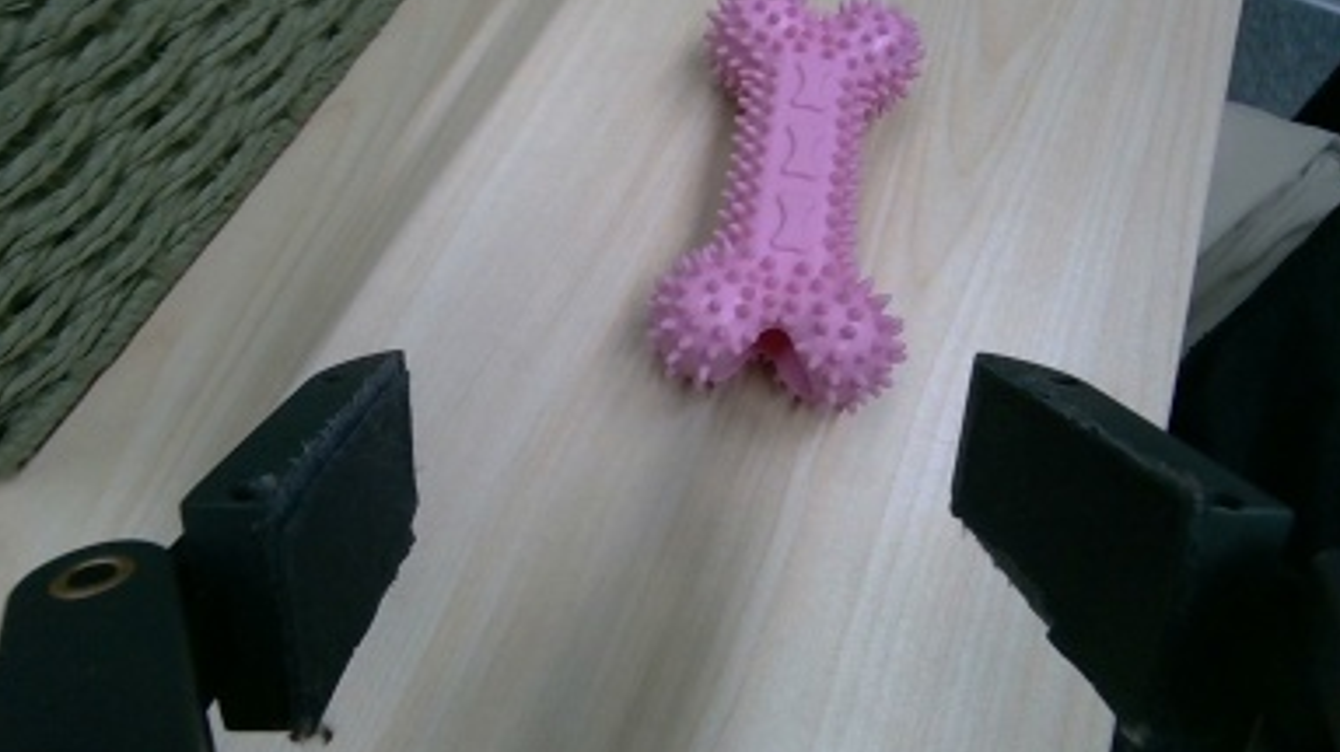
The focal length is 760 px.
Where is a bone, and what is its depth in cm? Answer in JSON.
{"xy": [788, 194], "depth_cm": 17.8}
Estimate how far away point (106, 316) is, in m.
0.177
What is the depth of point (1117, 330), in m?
0.200
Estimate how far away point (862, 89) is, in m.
0.194
